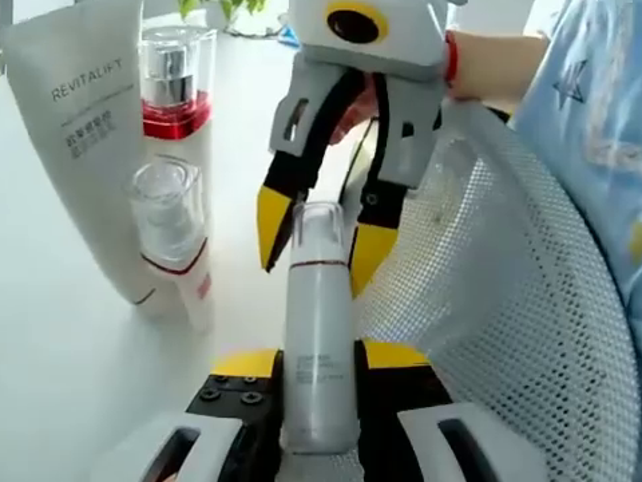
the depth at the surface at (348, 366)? 0.099 meters
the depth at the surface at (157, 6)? 1.625 meters
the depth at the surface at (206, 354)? 0.167 meters
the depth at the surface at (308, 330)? 0.107 meters
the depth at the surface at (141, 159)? 0.102 meters
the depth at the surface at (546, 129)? 0.131 meters
